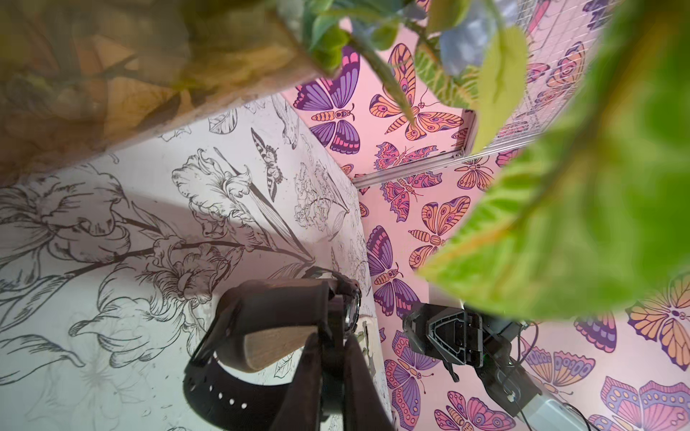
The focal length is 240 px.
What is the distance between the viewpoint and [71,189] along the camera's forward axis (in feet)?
0.456

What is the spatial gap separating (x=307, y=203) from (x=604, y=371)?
2.793ft

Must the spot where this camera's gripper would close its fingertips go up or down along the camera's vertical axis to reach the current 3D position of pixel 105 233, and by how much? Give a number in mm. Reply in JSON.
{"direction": "up", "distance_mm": 38}

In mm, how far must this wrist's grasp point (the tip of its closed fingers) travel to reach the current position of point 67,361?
141

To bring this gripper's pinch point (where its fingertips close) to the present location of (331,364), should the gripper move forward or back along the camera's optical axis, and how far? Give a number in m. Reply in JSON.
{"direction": "back", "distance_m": 0.018}

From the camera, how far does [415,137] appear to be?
73.3cm

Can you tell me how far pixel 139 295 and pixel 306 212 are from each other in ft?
0.970

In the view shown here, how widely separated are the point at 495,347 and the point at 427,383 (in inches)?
18.36

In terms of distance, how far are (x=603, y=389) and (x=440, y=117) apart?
0.767m

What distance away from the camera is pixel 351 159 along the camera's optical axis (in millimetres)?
790

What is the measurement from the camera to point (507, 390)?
14.60 inches

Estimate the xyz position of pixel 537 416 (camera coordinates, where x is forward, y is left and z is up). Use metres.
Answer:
(0.366, -0.310, -0.291)

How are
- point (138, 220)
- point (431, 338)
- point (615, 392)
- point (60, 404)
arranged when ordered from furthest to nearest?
point (615, 392) → point (431, 338) → point (138, 220) → point (60, 404)

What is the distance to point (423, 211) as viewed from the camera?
862 millimetres

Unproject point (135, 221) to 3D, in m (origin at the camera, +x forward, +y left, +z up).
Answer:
(0.168, 0.137, -0.007)

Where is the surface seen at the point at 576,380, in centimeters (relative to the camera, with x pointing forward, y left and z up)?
(63.0, -63.5, -41.3)

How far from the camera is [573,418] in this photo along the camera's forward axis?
14.32 inches

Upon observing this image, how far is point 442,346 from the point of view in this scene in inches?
12.08

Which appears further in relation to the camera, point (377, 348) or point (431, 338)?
point (377, 348)

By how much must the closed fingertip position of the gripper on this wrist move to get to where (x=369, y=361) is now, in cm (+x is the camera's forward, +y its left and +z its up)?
(49.9, -8.9, -29.4)

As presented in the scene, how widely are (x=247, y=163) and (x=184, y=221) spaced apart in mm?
119

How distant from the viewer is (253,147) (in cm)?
32.4

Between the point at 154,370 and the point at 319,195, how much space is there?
39.2 cm

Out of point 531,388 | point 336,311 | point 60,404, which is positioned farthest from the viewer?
point 531,388

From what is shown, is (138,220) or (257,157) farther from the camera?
(257,157)

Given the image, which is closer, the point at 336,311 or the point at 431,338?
the point at 336,311

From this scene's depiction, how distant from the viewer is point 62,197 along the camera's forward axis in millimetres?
135
